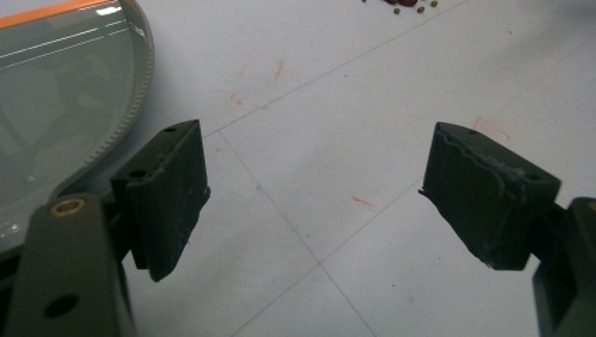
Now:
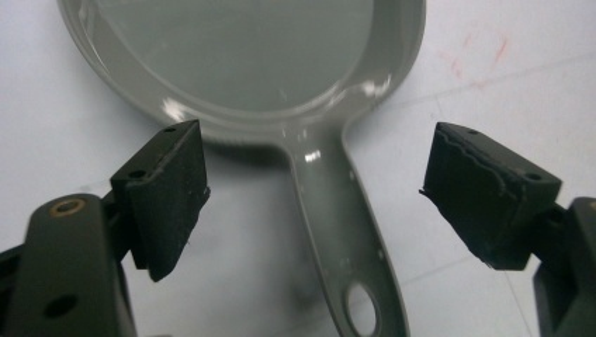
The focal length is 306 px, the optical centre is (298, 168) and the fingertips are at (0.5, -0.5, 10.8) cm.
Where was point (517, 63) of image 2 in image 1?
[299, 78]
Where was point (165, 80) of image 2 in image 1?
out of view
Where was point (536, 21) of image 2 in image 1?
[306, 40]
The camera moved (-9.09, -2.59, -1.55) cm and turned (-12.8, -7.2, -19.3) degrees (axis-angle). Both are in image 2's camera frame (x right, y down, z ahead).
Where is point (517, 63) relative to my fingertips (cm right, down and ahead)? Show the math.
Match in image 1: (299, 78)
Lens distortion: small
With the camera's turn undone = (299, 78) rotated by (12.8, 7.2, 19.3) degrees = (385, 9)
Disparity in x = 385 − 517 = -132 px
Pixels from centre = 385 − 298 = 87 px
Depth = (focal length × move right − pixels from centre × move ahead) ÷ disparity = (306 × (-9.09) − 87 × (-1.55)) ÷ (-132) = (-2781.54 − (-134.85)) ÷ (-132) = -2646.69 ÷ (-132) = 20.1 cm
Right of the camera ≈ 14.6 cm
Down from the camera ≈ -6.9 cm
From the fingertips = (right, down, depth) − fingertips = (14.6, -6.9, 20.1) − (0.5, -0.5, 10.8) = (14.1, -6.4, 9.3) cm
Between the fingers? no
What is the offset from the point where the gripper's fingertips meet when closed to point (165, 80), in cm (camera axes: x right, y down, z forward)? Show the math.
Match in image 1: out of view, so can't triangulate
Depth by eye ≈ 16.1 cm
Right of the camera = (x − centre x) × depth ÷ focal length = (165 − 298) × 16.1 ÷ 306 = -7.0 cm
Down from the camera = (y − centre y) × depth ÷ focal length = (80 − 168) × 16.1 ÷ 306 = -4.6 cm
From the fingertips = (right, down, depth) − fingertips = (-7.0, -4.6, 16.1) − (0.5, -0.5, 10.8) = (-7.5, -4.1, 5.3) cm
Between the fingers? no
